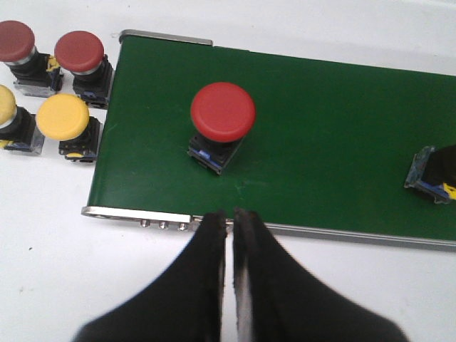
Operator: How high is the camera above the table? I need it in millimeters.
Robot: 331 millimeters
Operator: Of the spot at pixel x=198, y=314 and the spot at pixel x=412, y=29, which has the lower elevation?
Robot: the spot at pixel x=412, y=29
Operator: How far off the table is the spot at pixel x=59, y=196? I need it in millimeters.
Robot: 0 millimeters
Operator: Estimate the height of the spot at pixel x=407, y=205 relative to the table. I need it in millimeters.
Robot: 70 millimeters
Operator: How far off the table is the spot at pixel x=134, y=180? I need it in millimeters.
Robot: 69 millimeters
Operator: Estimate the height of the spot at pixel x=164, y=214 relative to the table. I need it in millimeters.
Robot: 71 millimeters
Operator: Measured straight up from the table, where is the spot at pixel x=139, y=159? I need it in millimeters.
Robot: 68 millimeters
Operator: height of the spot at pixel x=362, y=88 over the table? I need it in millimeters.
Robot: 70 millimeters
